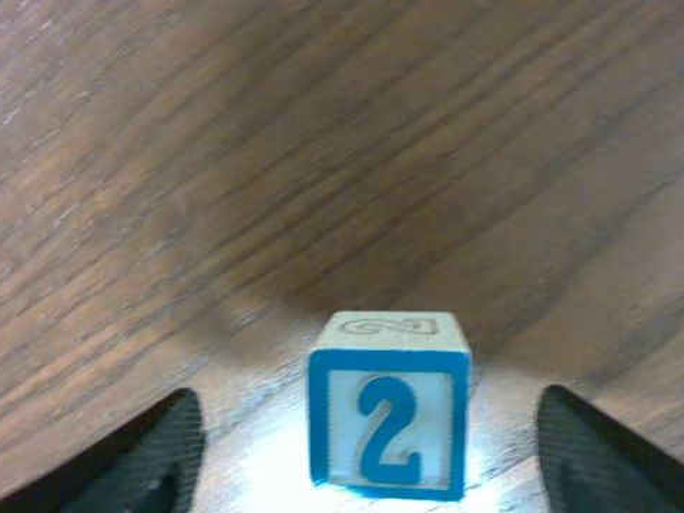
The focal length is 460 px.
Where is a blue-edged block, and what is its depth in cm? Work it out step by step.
Position in the image: (391, 361)
Edges: (309, 406), (466, 406)
Size in pixels = 466 - 309 = 157 px
Physical size: about 2.8 cm
Depth = focal length * physical size / size in pixels = 460 * 2.8 / 157 = 8.2 cm
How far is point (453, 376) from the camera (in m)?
0.08
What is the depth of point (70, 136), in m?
0.12
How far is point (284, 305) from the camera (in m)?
0.12
